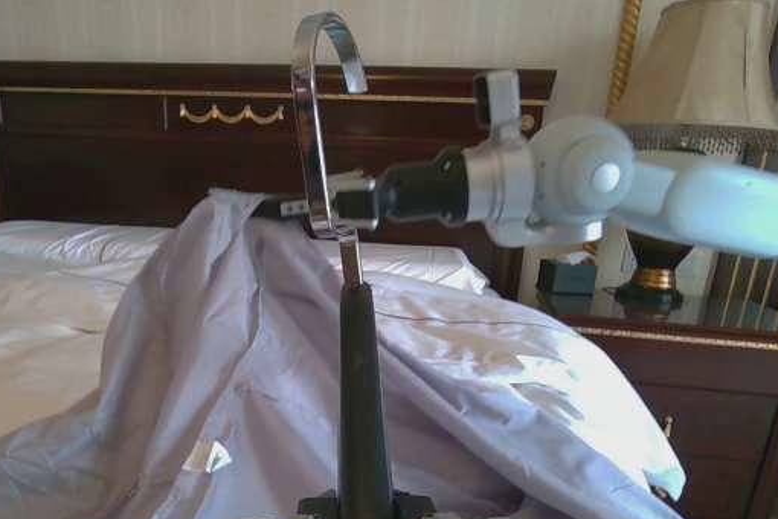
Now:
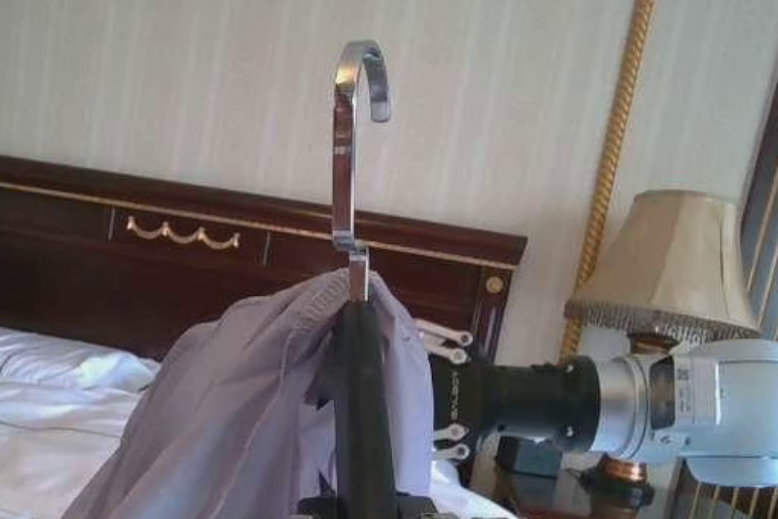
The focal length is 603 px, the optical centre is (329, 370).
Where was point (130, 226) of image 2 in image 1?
[182, 113]
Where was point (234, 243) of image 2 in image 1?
[279, 116]
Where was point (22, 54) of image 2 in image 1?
out of view
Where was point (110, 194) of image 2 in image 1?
[159, 85]
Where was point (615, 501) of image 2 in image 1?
[646, 308]
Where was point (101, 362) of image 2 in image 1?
hidden
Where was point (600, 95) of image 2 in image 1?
out of view
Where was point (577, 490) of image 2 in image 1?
[612, 303]
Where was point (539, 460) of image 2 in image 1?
[575, 279]
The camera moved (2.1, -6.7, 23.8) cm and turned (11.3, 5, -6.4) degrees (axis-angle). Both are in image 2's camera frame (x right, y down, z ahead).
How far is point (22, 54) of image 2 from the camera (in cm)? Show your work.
Match in image 1: out of view, so can't triangulate
Depth ≈ 185.0 cm
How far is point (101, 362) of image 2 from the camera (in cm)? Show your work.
Match in image 1: hidden, so can't triangulate
Depth ≈ 160.7 cm
